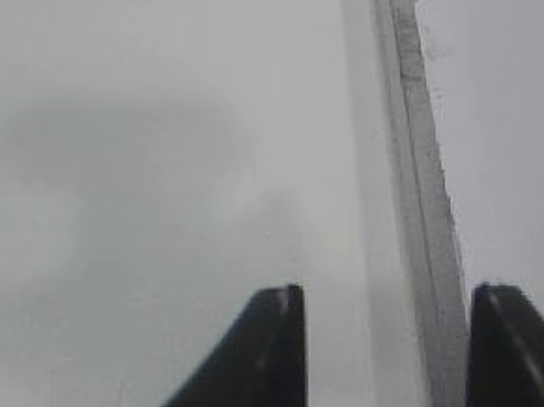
### whats closer to the camera pixel (515, 58) or pixel (492, 361)
Pixel (492, 361).

### Please compare the white table at pixel (92, 66) and pixel (313, 269) and say which is nearer to the camera.
Pixel (313, 269).

### Estimate the true distance between pixel (492, 361) and the white table at pixel (92, 66).
35.0 centimeters.

### From the camera, how far is pixel (445, 359)?
32.7 centimeters.

### What's the distance from my viewpoint to pixel (62, 198)?
38.4 centimeters.

### what depth is pixel (305, 53) at
41.6 centimeters.

### What distance separates pixel (204, 12) from the camera?
43.7 centimeters.

### How far from pixel (305, 53) is pixel (445, 359)?
15.9 centimeters.

